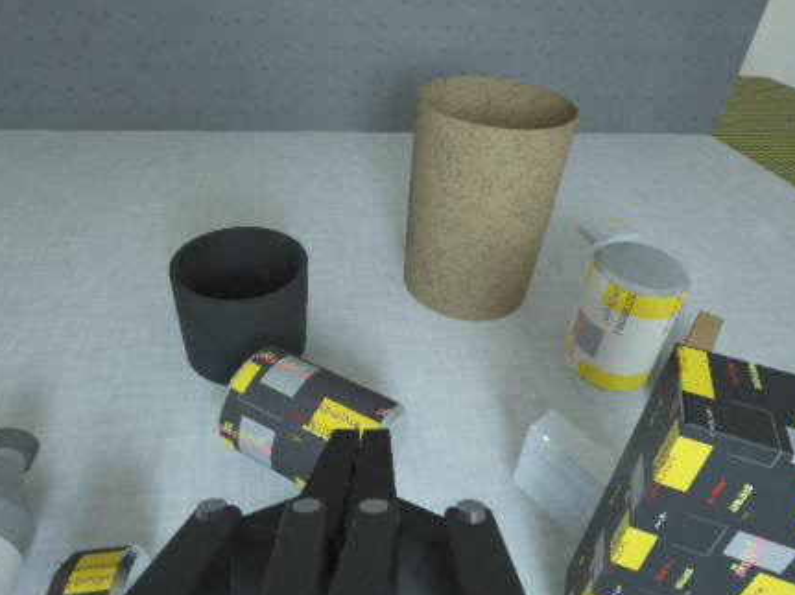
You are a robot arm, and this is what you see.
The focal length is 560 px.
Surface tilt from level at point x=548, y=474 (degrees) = 90
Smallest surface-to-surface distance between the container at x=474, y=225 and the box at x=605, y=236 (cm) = 12.2
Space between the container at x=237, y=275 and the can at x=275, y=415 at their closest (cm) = 1.9
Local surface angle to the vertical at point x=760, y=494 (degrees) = 0
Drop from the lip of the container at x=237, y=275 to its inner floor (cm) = 8.1
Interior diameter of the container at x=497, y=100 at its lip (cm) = 13.7
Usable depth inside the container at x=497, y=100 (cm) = 19.4
